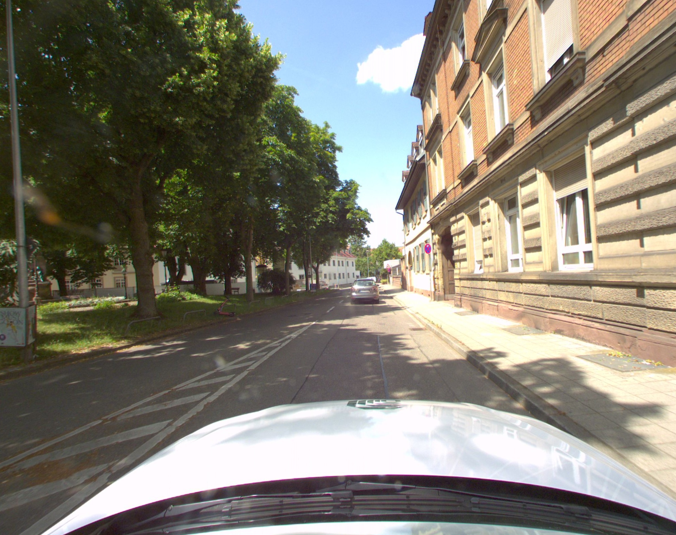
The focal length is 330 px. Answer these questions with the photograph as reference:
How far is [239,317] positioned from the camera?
16.9 meters

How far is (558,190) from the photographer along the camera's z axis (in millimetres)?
6622

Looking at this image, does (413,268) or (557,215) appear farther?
(413,268)

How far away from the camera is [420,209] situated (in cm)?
2139

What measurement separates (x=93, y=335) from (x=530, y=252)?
41.7ft

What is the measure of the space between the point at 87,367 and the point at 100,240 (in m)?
9.12

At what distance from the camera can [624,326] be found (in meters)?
4.73

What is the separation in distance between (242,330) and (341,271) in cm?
6433

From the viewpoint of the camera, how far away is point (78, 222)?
52.8 ft

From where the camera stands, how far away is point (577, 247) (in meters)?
6.20

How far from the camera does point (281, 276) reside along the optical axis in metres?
33.3

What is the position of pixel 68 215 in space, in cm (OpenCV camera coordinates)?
(-911, -173, 1224)

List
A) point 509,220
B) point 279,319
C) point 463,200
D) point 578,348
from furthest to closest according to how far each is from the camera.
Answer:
point 279,319 → point 463,200 → point 509,220 → point 578,348

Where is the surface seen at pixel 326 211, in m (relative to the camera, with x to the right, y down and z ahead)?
(-0.93, -5.06, 30.46)

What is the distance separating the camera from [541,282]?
23.0 feet

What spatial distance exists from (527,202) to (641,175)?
3134 millimetres

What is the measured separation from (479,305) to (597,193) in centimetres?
625

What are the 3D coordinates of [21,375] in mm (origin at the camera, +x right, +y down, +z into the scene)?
(-6452, 2202, 7395)

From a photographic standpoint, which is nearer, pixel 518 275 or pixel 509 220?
pixel 518 275

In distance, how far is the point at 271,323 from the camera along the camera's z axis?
43.9 feet

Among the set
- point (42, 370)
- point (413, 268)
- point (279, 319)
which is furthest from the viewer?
point (413, 268)

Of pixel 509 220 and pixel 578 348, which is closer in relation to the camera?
pixel 578 348

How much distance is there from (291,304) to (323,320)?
12.9 m
